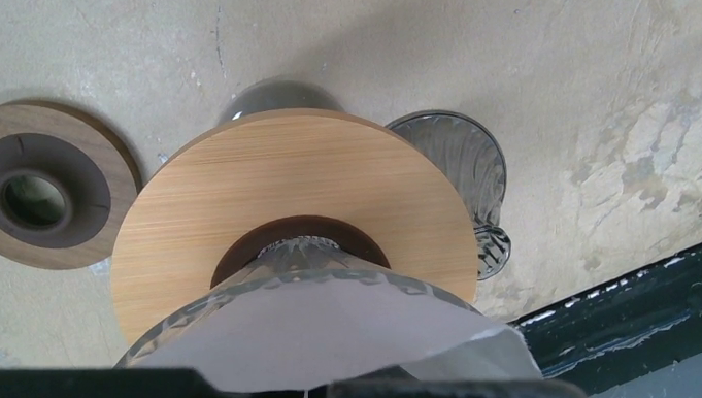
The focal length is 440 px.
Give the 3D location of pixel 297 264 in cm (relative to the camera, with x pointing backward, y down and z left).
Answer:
(-10.4, 1.6, 1.3)

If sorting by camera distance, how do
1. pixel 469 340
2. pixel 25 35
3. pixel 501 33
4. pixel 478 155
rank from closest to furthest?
pixel 469 340 → pixel 25 35 → pixel 501 33 → pixel 478 155

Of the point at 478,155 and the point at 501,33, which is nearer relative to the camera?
the point at 501,33

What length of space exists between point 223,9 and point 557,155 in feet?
0.75

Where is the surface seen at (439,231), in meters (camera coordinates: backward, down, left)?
(-0.143, 0.011, -0.028)

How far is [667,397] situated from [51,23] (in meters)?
0.56

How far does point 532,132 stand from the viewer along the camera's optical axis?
0.29 meters

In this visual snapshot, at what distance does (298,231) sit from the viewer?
13.3 cm

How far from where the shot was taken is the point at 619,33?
278 millimetres

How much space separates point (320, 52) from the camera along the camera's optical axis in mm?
253

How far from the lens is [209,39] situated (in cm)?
24.0

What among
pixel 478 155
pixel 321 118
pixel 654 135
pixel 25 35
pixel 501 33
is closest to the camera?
pixel 321 118

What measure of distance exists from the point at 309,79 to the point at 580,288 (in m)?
0.27

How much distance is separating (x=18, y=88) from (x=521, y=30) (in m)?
0.28

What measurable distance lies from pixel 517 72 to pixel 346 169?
0.632ft

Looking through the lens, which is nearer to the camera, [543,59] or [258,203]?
[258,203]

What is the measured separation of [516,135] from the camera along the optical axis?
11.54 inches

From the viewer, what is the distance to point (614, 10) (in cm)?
27.2

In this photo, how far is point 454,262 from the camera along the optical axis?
0.15m

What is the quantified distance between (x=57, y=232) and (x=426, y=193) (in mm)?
220

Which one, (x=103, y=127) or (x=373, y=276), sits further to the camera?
(x=103, y=127)

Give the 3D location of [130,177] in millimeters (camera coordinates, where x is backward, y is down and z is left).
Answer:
(-249, -12, 126)

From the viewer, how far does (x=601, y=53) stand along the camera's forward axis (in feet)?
0.92
